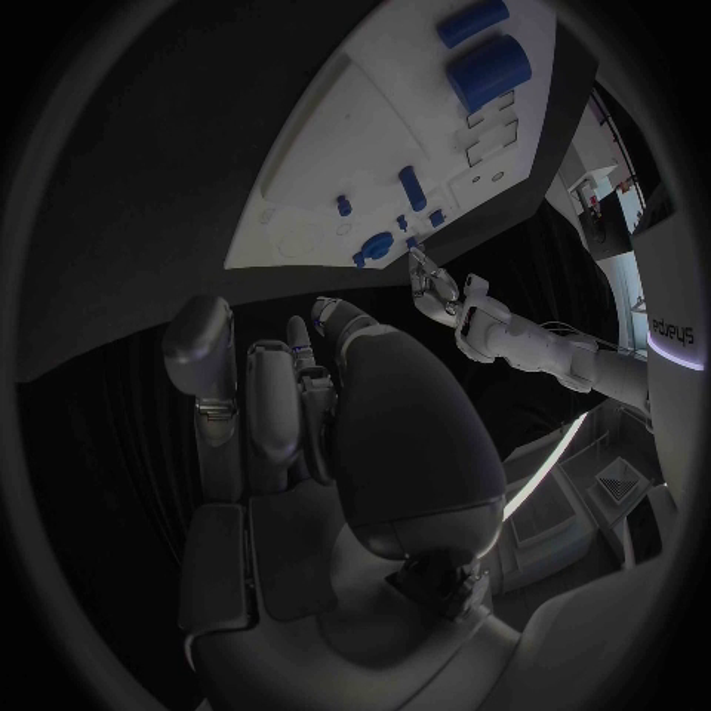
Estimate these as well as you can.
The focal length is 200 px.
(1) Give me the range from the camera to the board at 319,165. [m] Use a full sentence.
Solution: The board at 319,165 has a depth from the camera of 0.125 m.
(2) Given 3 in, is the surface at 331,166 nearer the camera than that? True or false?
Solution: False
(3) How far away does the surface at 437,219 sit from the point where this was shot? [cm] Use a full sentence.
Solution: The depth of the surface at 437,219 is 29.0 cm.
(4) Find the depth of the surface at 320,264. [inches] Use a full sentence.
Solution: The surface at 320,264 lies at roughly 13.1 in from the camera.
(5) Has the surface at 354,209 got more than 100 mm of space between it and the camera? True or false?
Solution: True
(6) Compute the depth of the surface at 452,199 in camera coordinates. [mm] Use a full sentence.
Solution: The surface at 452,199 has a depth from the camera of 270 mm.
